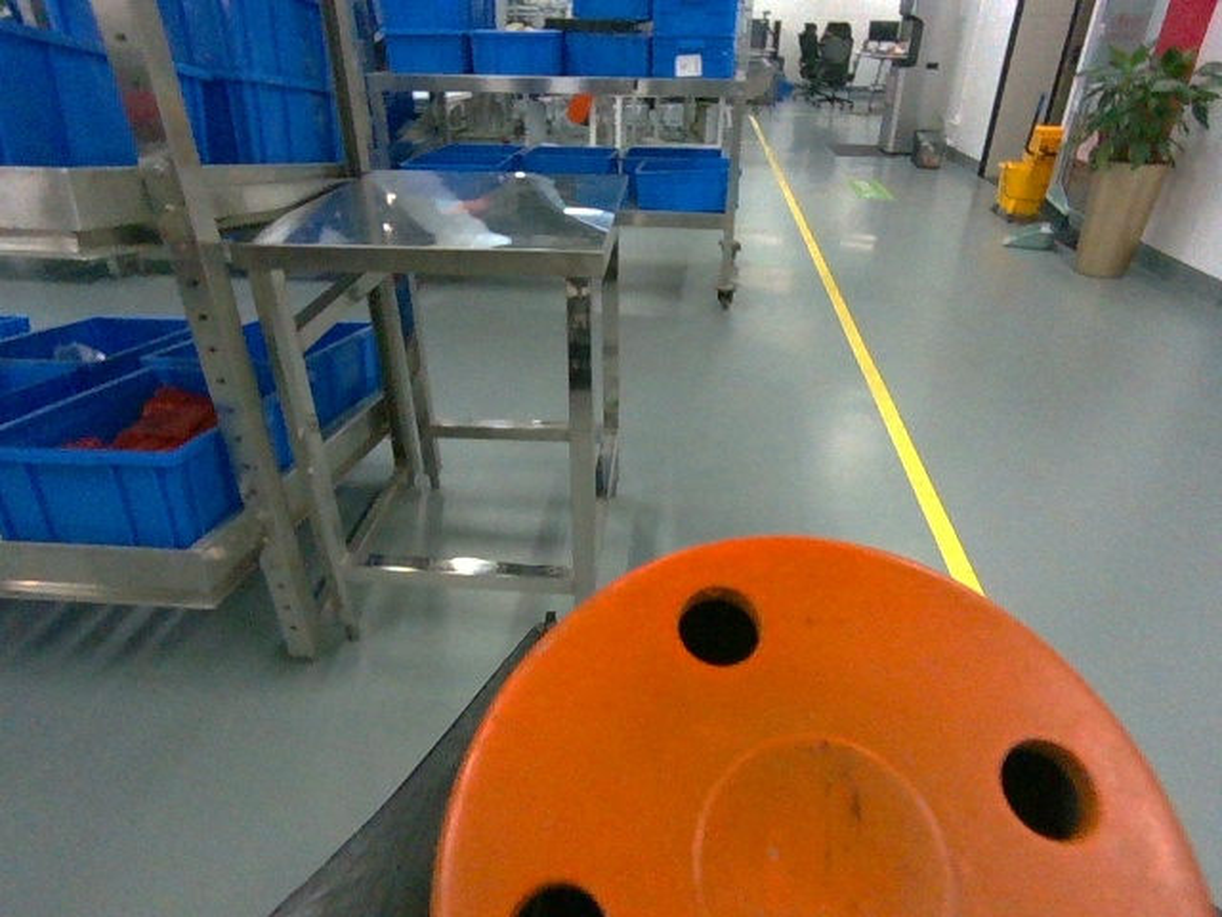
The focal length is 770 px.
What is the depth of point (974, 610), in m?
0.079
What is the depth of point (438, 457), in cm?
203.4
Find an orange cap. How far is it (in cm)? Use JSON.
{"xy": [821, 747], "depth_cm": 7.2}
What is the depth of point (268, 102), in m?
1.367
